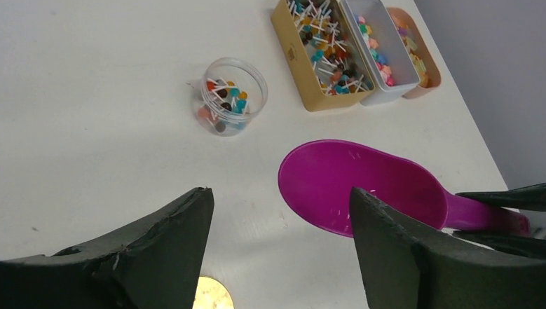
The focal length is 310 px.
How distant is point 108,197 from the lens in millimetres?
331

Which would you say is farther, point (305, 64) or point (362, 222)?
point (305, 64)

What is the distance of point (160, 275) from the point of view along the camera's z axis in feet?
0.294

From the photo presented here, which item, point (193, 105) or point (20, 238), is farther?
point (193, 105)

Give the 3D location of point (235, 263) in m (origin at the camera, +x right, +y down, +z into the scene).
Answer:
(-0.044, 0.130, 0.362)

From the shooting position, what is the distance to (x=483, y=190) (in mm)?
609

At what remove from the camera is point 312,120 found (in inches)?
19.06

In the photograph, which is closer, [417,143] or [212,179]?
[212,179]

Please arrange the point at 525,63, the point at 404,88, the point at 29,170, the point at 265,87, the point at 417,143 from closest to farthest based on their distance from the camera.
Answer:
the point at 29,170 → the point at 265,87 → the point at 404,88 → the point at 417,143 → the point at 525,63

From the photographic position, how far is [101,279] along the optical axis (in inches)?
2.42

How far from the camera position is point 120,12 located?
0.410 metres

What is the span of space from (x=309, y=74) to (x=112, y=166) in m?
0.294

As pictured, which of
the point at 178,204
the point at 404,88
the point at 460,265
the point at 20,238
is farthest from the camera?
the point at 404,88

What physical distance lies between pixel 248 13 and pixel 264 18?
0.094ft

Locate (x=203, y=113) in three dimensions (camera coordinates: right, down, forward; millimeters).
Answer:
(-89, -52, 395)

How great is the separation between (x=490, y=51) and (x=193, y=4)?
26.13 inches

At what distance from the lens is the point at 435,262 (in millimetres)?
63

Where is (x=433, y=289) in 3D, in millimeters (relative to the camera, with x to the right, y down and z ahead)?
(35, 29, 64)

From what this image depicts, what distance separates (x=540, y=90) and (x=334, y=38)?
1.546ft

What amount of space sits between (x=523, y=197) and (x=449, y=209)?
0.056m

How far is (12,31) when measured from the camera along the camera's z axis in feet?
1.144

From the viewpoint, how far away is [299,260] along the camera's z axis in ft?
1.300

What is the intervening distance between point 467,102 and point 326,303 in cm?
63.7
